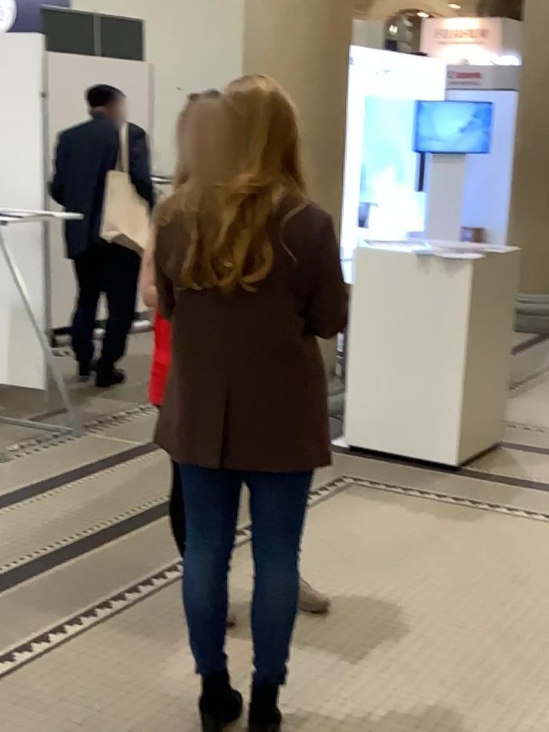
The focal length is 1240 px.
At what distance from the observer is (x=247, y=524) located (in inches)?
120

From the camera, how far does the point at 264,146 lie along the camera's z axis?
2881 mm

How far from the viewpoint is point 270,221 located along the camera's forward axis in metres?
2.85

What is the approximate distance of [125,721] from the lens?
3205 millimetres

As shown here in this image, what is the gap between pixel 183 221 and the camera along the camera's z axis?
292 cm

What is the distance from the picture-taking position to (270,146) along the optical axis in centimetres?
289

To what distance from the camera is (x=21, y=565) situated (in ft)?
14.1

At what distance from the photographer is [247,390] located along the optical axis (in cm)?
291

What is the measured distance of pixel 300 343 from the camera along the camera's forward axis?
9.58 ft
